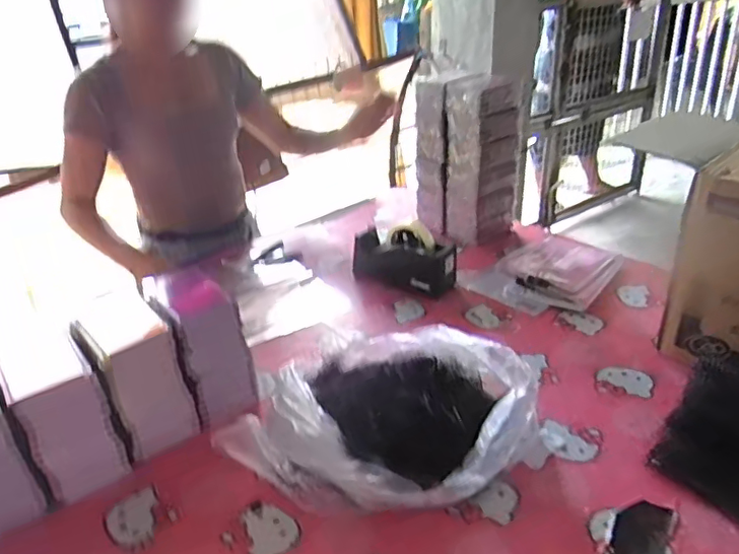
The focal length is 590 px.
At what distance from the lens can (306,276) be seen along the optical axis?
3.900ft

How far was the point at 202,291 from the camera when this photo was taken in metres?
0.79

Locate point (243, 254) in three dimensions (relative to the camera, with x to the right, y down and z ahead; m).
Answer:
(-0.311, -0.056, 1.442)

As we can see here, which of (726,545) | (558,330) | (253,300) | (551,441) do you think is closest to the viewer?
(726,545)

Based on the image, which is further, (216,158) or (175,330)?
(216,158)

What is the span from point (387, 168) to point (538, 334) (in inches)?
65.62

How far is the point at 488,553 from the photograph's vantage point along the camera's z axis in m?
0.64

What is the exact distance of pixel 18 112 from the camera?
5.051ft

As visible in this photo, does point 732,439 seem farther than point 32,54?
No

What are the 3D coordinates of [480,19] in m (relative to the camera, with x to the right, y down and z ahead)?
(0.421, -0.976, 2.231)

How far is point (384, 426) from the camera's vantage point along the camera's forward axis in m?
0.70

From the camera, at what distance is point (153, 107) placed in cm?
124.2

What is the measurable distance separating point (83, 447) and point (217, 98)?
0.88 meters

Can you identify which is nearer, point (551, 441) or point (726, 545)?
point (726, 545)

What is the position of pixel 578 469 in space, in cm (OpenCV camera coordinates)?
(26.2, 24.2, 74.1)

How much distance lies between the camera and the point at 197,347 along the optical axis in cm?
79.4

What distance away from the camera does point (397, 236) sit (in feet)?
3.73

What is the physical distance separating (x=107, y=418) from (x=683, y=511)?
2.262 ft

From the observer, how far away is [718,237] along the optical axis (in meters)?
0.79

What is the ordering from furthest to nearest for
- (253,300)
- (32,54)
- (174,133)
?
(32,54) > (174,133) > (253,300)

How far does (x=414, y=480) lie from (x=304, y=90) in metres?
1.75

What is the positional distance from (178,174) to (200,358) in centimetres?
64.4

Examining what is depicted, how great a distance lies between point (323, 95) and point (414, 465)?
177.4 centimetres
